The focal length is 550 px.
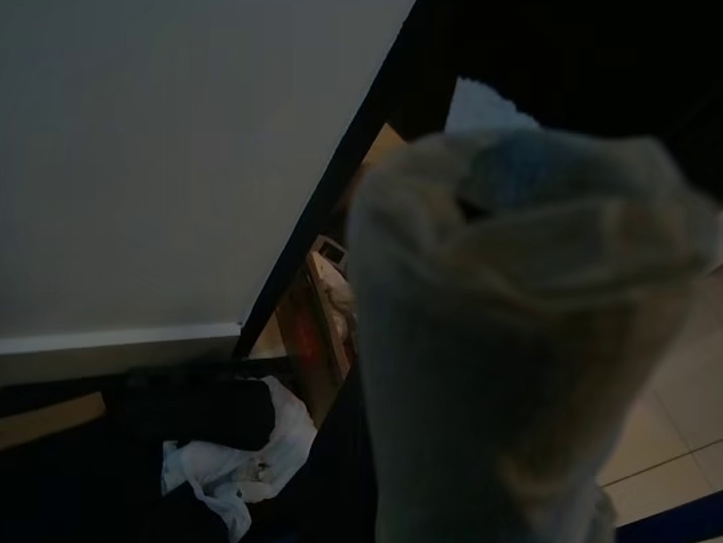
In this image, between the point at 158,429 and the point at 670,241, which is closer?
the point at 670,241

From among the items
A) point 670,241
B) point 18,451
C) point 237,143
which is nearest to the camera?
point 670,241

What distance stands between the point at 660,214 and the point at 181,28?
14.14 inches

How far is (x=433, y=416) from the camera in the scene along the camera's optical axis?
97 millimetres

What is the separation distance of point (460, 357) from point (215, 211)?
47.4 centimetres

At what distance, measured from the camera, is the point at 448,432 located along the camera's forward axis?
9.7cm

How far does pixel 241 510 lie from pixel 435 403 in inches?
24.98

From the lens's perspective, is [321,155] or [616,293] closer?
[616,293]

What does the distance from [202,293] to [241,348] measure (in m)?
0.160

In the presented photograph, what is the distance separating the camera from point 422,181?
91mm

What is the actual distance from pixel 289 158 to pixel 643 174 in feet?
1.441

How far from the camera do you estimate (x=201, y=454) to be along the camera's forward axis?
26.33 inches

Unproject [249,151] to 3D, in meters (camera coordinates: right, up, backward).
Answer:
(-0.098, 0.104, -0.477)

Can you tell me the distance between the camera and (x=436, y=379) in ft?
0.305

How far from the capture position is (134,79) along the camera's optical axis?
38.6 centimetres

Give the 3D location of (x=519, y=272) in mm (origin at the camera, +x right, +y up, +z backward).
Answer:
(27, 0, -91)

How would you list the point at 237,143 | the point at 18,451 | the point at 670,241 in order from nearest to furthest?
the point at 670,241 → the point at 237,143 → the point at 18,451

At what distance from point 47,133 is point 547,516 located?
1.402ft

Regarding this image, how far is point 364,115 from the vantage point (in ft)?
1.554

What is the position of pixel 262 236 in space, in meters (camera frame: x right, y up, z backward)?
(-0.107, 0.038, -0.589)

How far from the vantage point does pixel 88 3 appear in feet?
1.094

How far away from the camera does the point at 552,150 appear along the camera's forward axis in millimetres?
88
